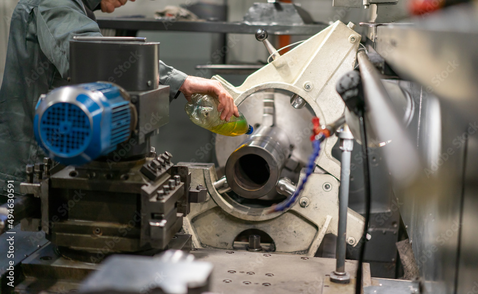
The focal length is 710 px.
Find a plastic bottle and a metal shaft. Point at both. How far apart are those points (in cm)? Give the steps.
Plastic bottle: at (212, 117), depth ≈ 289.0 cm
Metal shaft: at (343, 205), depth ≈ 220.4 cm
Gap in the image plane ≈ 52.4 cm
Depth gap = 289.0 - 220.4 = 68.6 cm
Straight-line distance = √(gap in the image plane² + depth gap²) = √(52.4² + 68.6²) = 86.3 cm
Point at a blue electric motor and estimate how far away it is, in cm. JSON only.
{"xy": [82, 121], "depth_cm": 183.1}
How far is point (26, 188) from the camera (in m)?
2.053
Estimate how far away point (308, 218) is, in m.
2.827
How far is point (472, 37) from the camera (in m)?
1.648
